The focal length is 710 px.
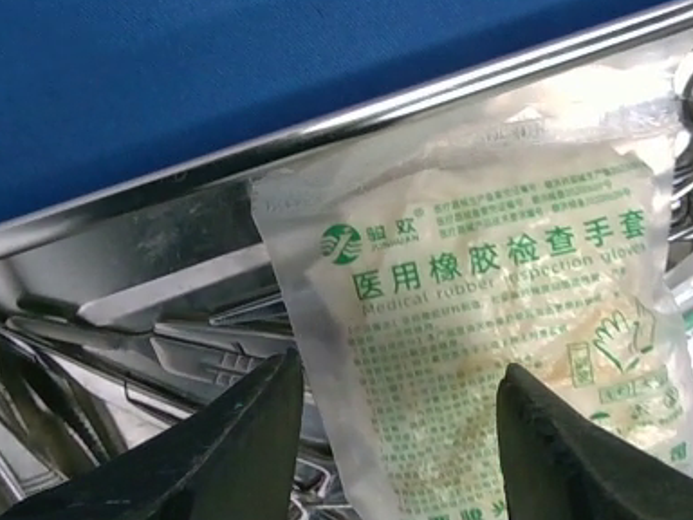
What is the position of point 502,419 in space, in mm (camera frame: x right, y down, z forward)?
(29, 30, 128)

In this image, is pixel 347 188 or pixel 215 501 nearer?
pixel 215 501

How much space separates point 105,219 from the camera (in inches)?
4.51

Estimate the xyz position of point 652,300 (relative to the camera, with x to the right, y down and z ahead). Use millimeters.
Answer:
(68, 9, 152)

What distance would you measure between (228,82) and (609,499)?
114 millimetres

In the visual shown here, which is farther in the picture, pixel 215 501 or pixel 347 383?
pixel 347 383

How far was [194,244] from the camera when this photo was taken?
16.3 cm

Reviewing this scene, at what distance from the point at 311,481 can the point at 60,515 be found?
0.404ft

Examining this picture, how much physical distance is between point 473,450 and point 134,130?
0.333 ft

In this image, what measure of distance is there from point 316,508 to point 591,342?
86mm

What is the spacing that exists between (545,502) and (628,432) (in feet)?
0.264

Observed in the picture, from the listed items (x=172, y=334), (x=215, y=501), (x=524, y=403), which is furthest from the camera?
(x=172, y=334)

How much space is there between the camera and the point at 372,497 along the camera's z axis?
16.3 cm

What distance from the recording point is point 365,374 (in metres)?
0.154

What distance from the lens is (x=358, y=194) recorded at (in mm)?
148

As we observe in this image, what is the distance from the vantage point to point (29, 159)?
0.151 metres

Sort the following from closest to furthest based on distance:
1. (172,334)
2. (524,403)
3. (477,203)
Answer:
1. (524,403)
2. (477,203)
3. (172,334)

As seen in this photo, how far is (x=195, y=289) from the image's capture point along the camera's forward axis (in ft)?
0.545

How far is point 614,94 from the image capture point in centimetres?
15.2

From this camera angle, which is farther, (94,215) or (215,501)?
(94,215)

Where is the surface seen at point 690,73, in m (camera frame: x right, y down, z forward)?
(0.083, -0.045, 0.165)

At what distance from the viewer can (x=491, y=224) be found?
0.145 m
